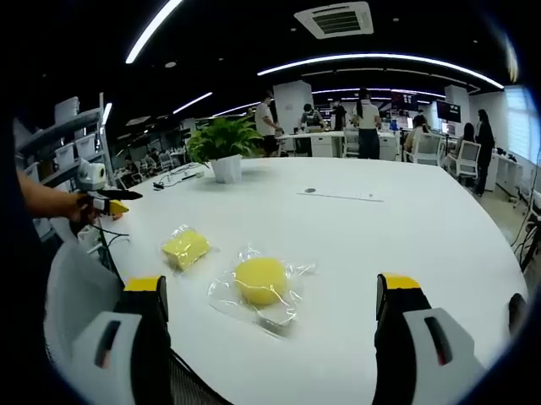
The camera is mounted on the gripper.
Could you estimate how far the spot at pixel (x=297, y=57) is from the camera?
approx. 292.3 centimetres
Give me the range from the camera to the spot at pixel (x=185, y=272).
approx. 30.7 centimetres
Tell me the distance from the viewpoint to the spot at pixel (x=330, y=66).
approx. 344.3 centimetres
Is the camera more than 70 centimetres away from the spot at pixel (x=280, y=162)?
yes
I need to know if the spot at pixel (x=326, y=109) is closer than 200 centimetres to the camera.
no
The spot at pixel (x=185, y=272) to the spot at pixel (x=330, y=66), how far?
approx. 504.1 centimetres
